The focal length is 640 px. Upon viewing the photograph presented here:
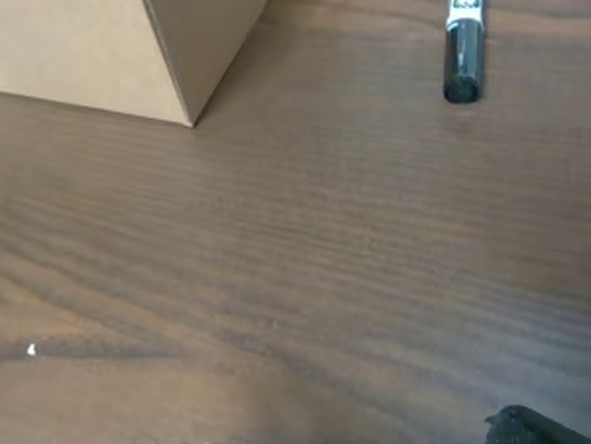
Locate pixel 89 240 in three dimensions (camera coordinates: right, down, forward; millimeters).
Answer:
(-88, 8, 263)

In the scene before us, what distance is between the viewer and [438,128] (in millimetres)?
276

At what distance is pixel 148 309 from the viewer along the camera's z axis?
240 millimetres

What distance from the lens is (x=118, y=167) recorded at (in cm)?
28.6

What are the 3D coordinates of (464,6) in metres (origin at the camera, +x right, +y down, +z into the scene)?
(0.072, -0.094, 0.298)

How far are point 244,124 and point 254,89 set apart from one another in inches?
0.92

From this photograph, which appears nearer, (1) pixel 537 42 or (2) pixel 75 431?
(2) pixel 75 431

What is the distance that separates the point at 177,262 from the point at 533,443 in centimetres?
17.9

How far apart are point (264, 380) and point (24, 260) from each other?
119mm

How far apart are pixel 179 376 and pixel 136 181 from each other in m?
0.10

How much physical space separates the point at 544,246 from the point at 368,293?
2.44 inches

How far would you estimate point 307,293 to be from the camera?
0.778 ft

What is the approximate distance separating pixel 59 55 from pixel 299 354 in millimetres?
169

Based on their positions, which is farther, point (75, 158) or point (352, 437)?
point (75, 158)

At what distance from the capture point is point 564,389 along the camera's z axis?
209 millimetres

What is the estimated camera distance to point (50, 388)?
0.22 metres

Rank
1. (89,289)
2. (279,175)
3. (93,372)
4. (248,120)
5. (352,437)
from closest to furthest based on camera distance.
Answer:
(352,437)
(93,372)
(89,289)
(279,175)
(248,120)

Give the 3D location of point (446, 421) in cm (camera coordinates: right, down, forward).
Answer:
(4.5, 6.1, 20.6)

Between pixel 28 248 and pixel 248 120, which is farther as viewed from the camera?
pixel 248 120

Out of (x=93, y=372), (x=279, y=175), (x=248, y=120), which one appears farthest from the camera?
(x=248, y=120)

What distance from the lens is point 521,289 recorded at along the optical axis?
23.0 cm

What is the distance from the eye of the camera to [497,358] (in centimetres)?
21.6

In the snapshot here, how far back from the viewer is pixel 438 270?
0.778 feet
